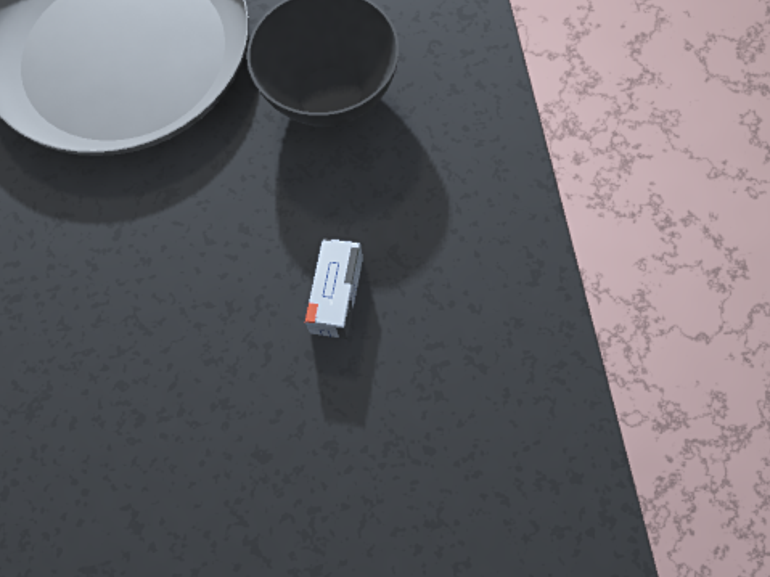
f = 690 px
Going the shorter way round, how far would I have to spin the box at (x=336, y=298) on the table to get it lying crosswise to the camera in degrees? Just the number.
80
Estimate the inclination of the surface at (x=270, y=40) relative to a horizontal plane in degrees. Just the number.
67
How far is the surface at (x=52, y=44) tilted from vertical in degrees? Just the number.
90
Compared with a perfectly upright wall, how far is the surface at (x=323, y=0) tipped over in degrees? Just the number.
12
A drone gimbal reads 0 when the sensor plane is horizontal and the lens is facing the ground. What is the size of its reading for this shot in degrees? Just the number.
22
